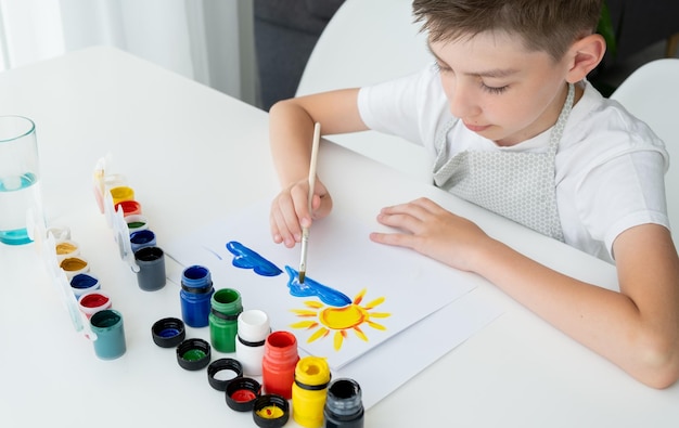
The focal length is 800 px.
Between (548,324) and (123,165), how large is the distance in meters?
0.63

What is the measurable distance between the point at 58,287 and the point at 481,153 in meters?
0.61

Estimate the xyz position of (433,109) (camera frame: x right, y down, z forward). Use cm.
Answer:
(15, -16, 126)

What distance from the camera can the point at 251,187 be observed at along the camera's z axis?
111 cm

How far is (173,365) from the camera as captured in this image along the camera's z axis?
786 mm

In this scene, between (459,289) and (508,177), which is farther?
(508,177)

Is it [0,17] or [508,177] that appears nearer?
[508,177]

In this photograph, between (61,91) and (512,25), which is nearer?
(512,25)

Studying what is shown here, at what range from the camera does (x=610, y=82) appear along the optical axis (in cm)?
295

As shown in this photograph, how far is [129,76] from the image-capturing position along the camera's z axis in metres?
1.40

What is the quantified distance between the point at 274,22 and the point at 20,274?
1.83m

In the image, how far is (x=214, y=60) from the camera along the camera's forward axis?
2.45m

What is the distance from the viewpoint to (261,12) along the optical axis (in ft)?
8.54

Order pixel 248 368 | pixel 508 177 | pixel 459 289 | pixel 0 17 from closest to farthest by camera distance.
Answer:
pixel 248 368 → pixel 459 289 → pixel 508 177 → pixel 0 17

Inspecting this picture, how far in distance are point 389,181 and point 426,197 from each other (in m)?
0.08

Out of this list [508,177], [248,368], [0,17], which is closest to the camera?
[248,368]

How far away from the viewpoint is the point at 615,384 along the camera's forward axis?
79cm

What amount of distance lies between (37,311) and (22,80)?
64 centimetres

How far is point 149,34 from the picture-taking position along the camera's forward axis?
2146mm

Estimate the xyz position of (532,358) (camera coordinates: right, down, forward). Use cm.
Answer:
(20, 15, 82)

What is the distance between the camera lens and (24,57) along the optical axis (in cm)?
196

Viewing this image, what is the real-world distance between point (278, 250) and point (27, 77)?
67 centimetres

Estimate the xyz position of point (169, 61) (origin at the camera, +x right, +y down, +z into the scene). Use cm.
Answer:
(-46, -42, 220)
